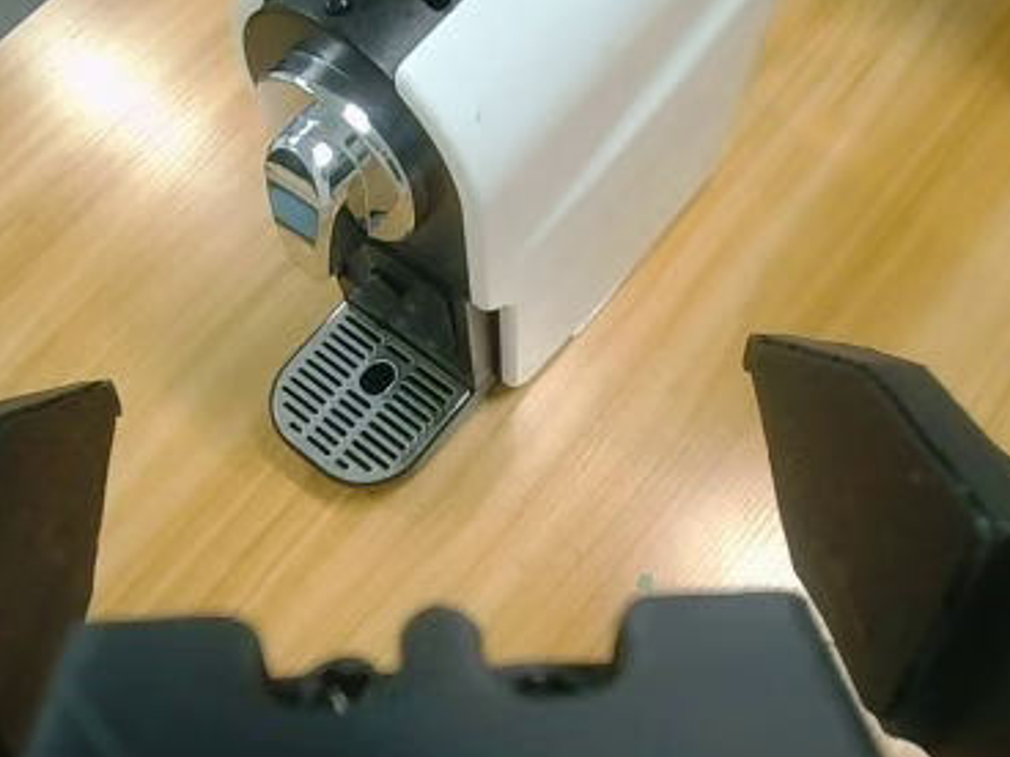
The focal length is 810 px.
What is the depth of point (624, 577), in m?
0.376
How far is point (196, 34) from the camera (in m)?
0.516
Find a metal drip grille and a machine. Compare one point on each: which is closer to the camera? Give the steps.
Metal drip grille: at (363, 401), depth: about 39.2 cm
Machine: at (503, 47), depth: about 22.6 cm
Compare the depths: 22.6 < 39.2
Closer to the camera: machine
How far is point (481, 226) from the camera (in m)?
0.254
